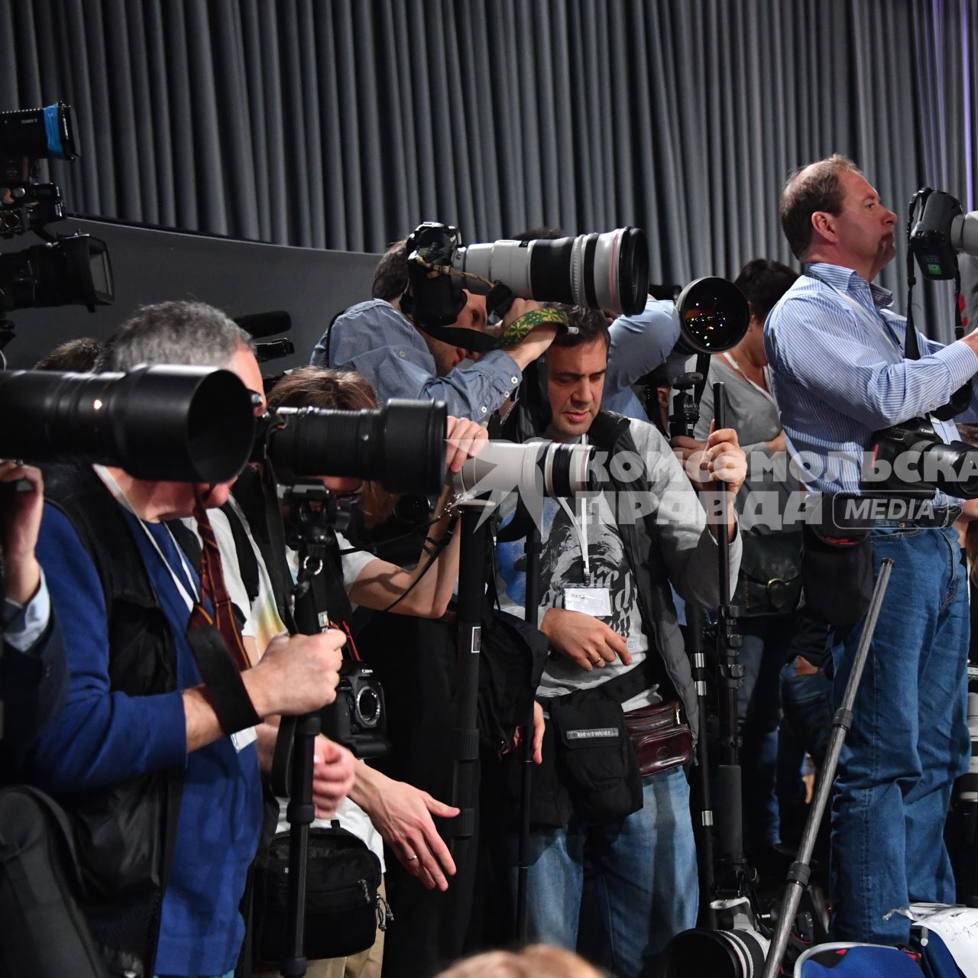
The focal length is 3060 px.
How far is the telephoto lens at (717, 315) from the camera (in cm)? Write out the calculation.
Edge pixels: (713, 276), (713, 354)
Actual size ≈ 12.7 cm
Apparent size = 354 - 276 = 78 px
Distance = focal length · actual size / apparent size = 3060 · 12.7 / 78 = 498.2 cm
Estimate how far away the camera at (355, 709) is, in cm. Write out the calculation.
Edge pixels: (346, 659), (358, 758)
Actual size ≈ 12.1 cm
Apparent size = √((358 - 346)² + (758 - 659)²) = 100 px
Distance = focal length · actual size / apparent size = 3060 · 12.1 / 100 = 370.3 cm
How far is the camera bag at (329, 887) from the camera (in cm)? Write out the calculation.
Edge pixels: (317, 827), (317, 960)
Actual size ≈ 16.7 cm
Apparent size = 960 - 827 = 133 px
Distance = focal length · actual size / apparent size = 3060 · 16.7 / 133 = 384.2 cm
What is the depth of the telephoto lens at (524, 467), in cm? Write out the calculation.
Edge pixels: (454, 475), (595, 474)
Actual size ≈ 18.4 cm
Apparent size = √((595 - 454)² + (475 - 474)²) = 141 px
Distance = focal length · actual size / apparent size = 3060 · 18.4 / 141 = 399.3 cm
